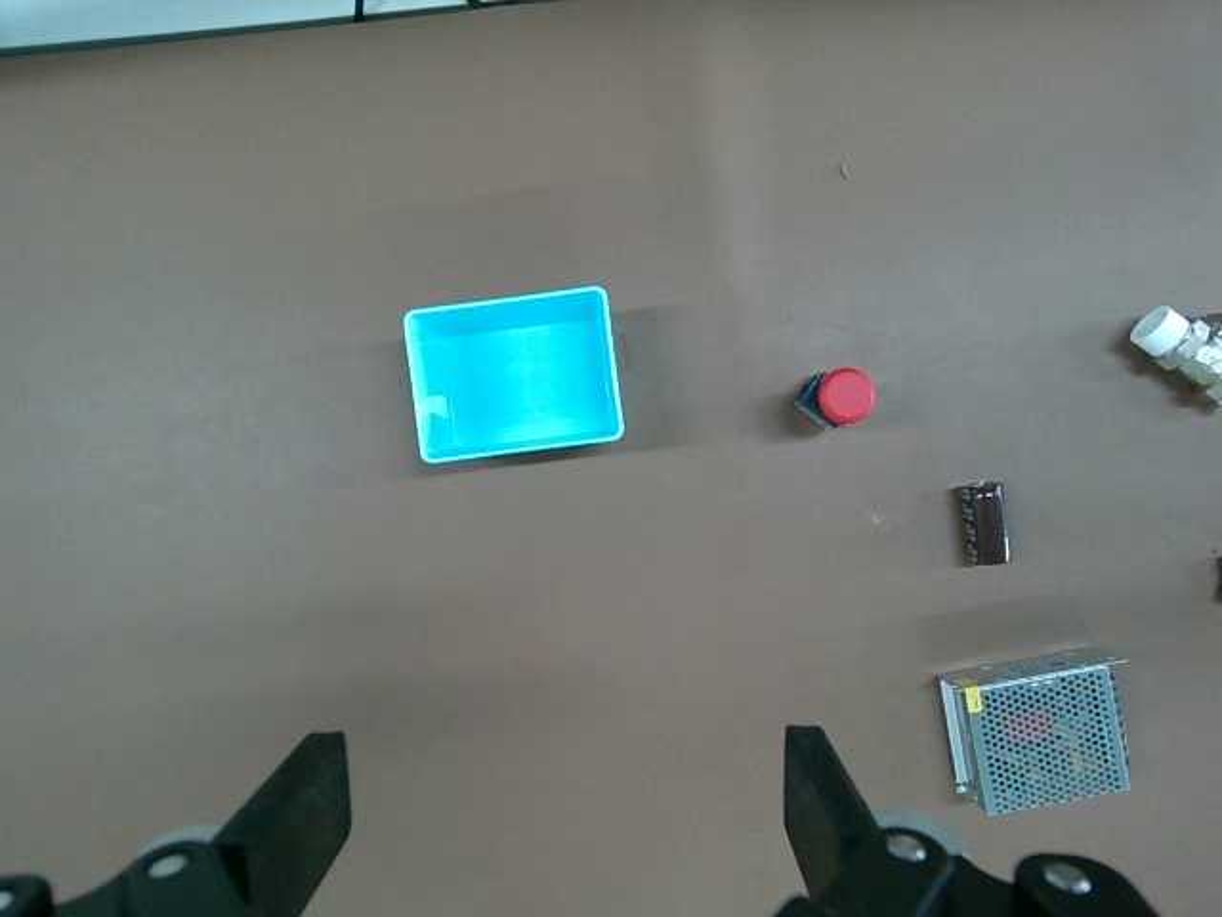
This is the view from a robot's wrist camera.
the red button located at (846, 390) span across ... 4.0cm
